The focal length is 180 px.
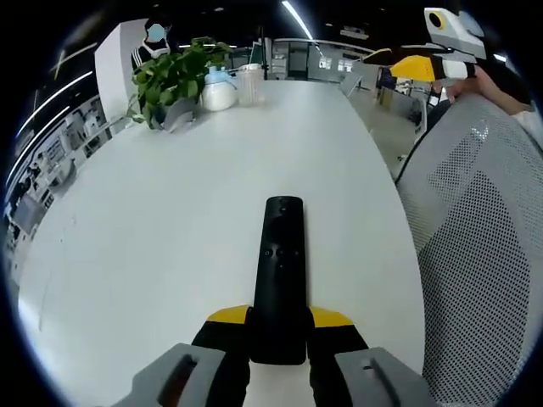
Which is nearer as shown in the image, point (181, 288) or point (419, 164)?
point (181, 288)

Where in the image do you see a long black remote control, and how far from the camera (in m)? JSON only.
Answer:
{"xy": [279, 271], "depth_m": 0.122}

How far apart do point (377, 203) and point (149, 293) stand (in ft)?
0.907

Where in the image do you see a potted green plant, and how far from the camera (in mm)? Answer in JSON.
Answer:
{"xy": [173, 80], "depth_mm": 335}

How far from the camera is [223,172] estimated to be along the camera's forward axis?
24.3 cm

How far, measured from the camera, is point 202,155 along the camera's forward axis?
0.921 feet

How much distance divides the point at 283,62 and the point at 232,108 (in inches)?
227.05

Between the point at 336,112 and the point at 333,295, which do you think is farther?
the point at 336,112

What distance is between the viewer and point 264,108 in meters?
0.434

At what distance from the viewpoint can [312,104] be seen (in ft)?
1.522

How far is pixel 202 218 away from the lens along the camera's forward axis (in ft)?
0.626

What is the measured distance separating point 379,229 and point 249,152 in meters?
0.223

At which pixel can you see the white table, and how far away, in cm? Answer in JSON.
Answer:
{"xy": [170, 212], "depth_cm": 19.8}

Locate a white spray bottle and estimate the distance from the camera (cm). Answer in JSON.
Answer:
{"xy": [218, 91], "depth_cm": 41.8}

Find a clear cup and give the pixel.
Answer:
(249,82)

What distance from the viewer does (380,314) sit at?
11.9 centimetres

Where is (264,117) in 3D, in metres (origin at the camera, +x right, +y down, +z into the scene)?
(-0.039, -0.237, 0.385)

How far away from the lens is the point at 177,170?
257mm

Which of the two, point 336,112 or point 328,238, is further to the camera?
point 336,112

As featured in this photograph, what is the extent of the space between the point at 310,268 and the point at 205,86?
0.563 meters

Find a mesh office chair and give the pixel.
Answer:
(475, 254)

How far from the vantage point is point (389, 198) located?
0.203 meters

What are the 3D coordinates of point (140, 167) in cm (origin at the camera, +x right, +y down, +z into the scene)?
(-29.1, -10.0, 27.9)
